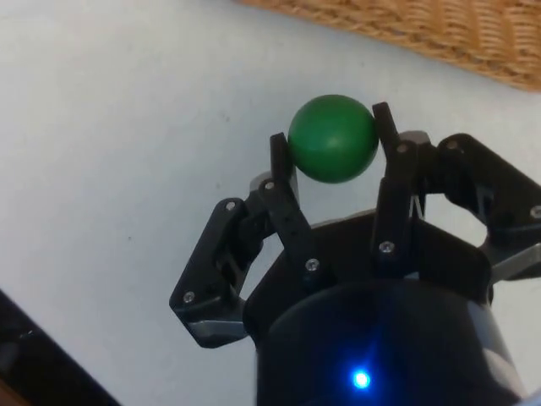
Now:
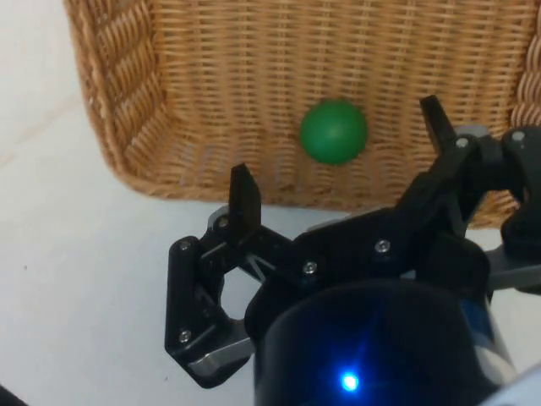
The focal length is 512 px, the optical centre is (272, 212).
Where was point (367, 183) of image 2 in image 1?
[429, 18]
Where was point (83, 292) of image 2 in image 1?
[54, 116]
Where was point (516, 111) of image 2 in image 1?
out of view
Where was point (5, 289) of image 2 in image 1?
out of view
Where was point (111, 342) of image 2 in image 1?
[76, 183]
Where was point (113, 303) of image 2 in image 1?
[88, 136]
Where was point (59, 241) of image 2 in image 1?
[38, 46]
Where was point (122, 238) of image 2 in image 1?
[116, 56]
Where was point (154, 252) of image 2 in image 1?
[150, 80]
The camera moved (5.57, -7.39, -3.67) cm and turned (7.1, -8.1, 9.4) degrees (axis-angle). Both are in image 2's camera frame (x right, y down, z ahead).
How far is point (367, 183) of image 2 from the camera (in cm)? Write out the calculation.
In image 1: (429, 18)
Lens distortion: small
With the camera's turn undone = (429, 18) rotated by (-7.1, 8.1, -9.4) degrees = (474, 51)
Disparity in y = 51 − 183 = -132 px
Pixels from centre = 51 − 212 = -161 px
Depth = (focal length × move down − pixels from centre × move ahead) ÷ disparity = (512 × (-7.39) − (-161) × (-3.67)) ÷ (-132) = (-3783.68 − 590.87) ÷ (-132) = -4374.55 ÷ (-132) = 33.1 cm
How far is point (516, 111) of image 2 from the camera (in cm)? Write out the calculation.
In image 1: out of view, so can't triangulate
Depth by eye ≈ 33.3 cm
